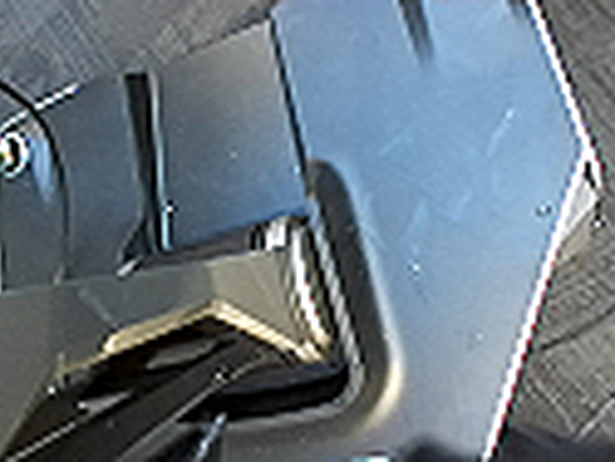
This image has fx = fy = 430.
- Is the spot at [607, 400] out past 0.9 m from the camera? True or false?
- false
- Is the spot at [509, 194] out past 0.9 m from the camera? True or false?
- false
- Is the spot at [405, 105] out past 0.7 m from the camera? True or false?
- false
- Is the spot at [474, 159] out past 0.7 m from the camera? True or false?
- false
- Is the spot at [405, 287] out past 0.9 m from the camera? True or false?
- false
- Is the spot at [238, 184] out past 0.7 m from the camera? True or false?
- false
